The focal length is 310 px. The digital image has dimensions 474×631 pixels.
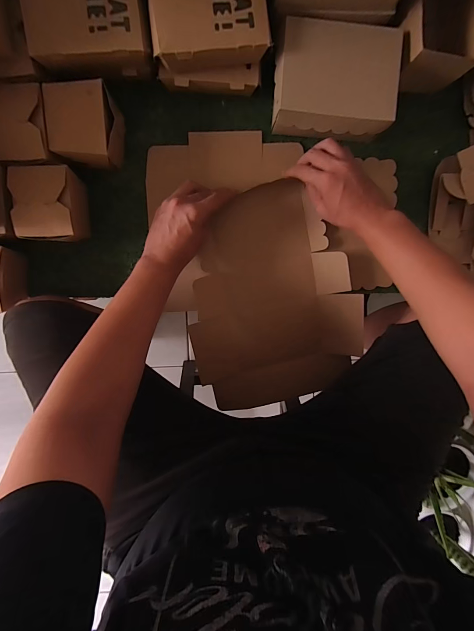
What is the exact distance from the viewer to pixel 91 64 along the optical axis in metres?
0.436

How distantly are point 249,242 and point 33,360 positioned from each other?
37.4cm

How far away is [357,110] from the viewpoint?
44.9 centimetres

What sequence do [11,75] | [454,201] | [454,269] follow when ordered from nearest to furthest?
[454,269], [11,75], [454,201]

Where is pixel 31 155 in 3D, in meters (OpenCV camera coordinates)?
(-0.284, -0.222, 0.434)

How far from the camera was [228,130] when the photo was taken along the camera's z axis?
52.8 cm

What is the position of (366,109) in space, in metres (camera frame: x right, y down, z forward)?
(0.186, -0.295, 0.448)

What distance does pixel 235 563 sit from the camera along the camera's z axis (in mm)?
253

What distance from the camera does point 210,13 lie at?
0.393 metres

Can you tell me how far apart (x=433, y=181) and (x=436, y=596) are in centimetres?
56.4

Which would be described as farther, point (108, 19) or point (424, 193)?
point (424, 193)

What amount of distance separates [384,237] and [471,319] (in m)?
0.154

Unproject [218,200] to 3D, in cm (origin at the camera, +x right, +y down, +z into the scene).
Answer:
(-2.8, -17.3, 47.1)

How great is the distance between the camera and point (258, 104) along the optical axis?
19.89 inches

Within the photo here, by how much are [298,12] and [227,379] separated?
1.864ft

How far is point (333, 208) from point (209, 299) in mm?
246

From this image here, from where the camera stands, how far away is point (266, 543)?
262 millimetres

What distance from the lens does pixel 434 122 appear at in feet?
1.752

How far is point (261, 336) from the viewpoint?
59.5 cm

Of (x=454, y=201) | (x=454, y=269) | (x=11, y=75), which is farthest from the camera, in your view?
(x=454, y=201)

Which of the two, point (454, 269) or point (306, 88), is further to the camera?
point (306, 88)

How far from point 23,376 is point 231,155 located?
47.0 cm

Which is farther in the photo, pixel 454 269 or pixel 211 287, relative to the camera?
pixel 211 287
